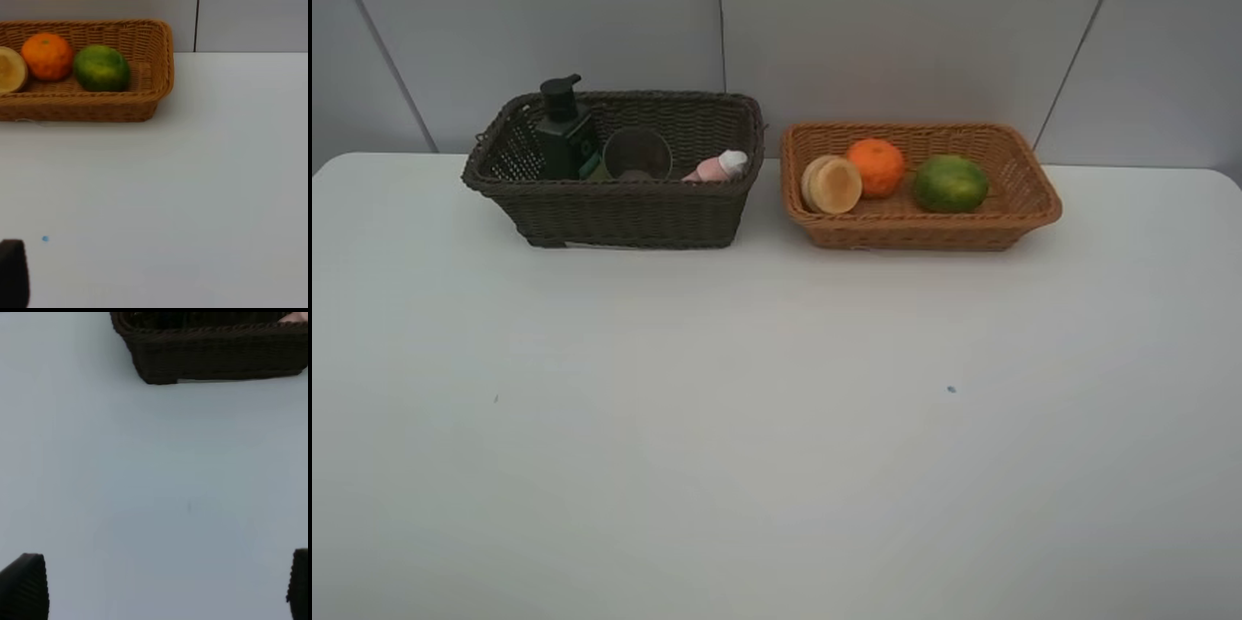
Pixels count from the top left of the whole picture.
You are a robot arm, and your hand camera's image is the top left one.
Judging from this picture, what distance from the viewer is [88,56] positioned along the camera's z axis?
53.3cm

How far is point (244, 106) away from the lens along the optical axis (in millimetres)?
563

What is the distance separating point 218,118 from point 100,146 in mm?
171

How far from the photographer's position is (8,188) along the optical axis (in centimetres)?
47.3

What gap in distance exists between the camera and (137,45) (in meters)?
0.62

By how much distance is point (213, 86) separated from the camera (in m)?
0.60

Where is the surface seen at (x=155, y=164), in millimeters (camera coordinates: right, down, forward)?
(2, 14, 493)

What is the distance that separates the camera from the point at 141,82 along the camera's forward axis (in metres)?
0.59

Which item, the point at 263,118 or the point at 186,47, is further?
the point at 186,47

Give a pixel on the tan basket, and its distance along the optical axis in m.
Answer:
(68, 106), 0.504 m

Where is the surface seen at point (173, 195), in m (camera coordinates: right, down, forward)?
(0.023, 0.050, 0.459)

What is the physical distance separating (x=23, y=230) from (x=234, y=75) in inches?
15.26

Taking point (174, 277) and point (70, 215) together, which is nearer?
point (174, 277)

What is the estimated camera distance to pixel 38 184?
1.564ft

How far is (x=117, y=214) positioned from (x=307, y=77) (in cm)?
37.4

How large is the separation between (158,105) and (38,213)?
0.23 meters

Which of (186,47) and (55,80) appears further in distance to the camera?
(186,47)

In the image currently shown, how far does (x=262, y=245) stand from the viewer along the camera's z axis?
412 millimetres
